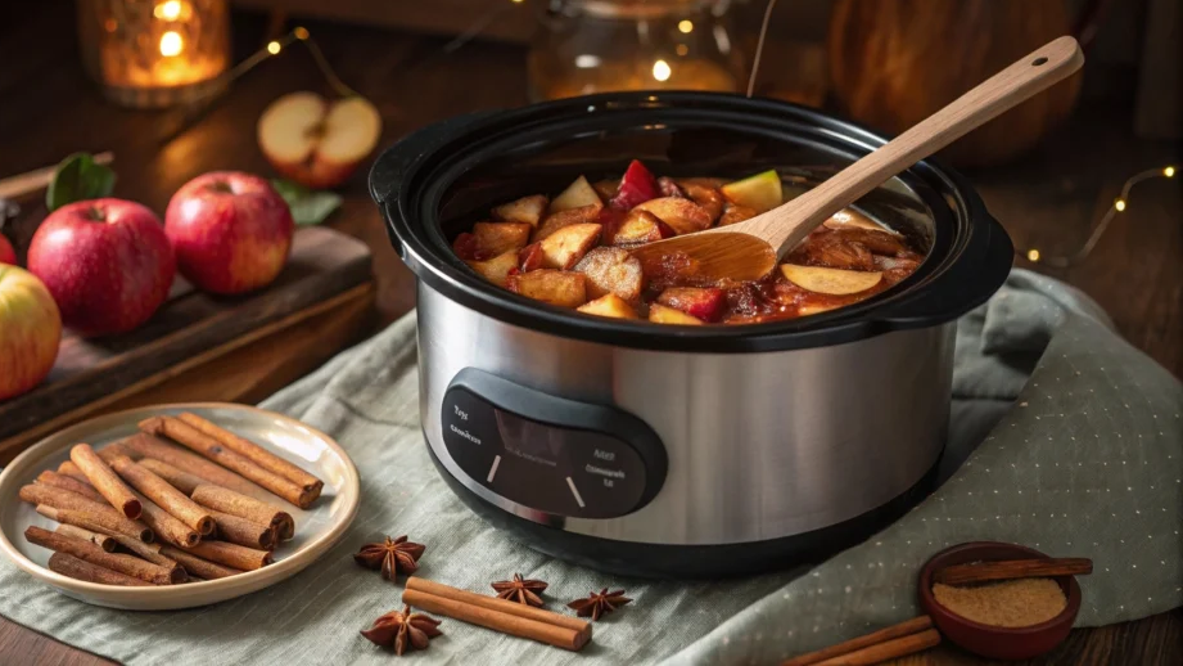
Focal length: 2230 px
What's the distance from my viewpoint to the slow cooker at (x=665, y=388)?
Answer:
About 42.5 inches.
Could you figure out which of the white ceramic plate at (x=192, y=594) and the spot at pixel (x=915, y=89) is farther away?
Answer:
The spot at pixel (x=915, y=89).
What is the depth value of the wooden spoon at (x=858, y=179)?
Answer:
About 45.9 inches.
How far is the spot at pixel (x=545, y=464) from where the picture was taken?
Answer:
About 44.0 inches.
